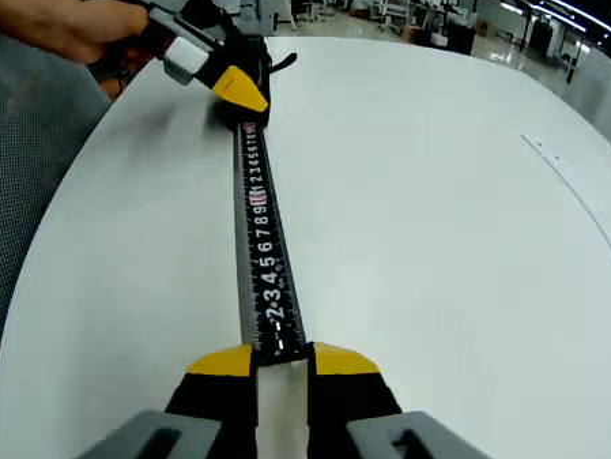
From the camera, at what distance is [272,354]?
117mm

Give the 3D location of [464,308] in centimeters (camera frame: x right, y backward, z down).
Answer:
(10.0, -15.6, 5.0)

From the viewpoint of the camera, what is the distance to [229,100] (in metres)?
0.22

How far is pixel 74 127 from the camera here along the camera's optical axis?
0.26 metres

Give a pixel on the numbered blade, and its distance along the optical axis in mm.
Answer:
[263, 248], 160 mm

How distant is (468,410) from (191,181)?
248 mm

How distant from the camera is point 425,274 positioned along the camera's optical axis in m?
0.17

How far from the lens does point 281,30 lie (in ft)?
11.18

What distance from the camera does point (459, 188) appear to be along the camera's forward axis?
229 mm

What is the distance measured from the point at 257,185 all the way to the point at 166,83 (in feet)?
0.99

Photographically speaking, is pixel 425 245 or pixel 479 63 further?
pixel 479 63

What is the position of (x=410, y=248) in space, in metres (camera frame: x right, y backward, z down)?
(0.070, -0.185, 0.013)

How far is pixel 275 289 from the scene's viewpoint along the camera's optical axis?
14.2cm

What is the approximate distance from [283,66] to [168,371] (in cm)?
42.8

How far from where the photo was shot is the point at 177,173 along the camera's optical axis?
22.0cm

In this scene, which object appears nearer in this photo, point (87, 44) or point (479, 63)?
point (87, 44)

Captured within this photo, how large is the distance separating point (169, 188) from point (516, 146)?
1.346ft

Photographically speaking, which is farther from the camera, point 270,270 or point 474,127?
point 474,127

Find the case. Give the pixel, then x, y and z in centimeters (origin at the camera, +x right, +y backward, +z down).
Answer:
(261,70), at (-3.8, -23.4, -14.6)

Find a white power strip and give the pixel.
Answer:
(587, 214)
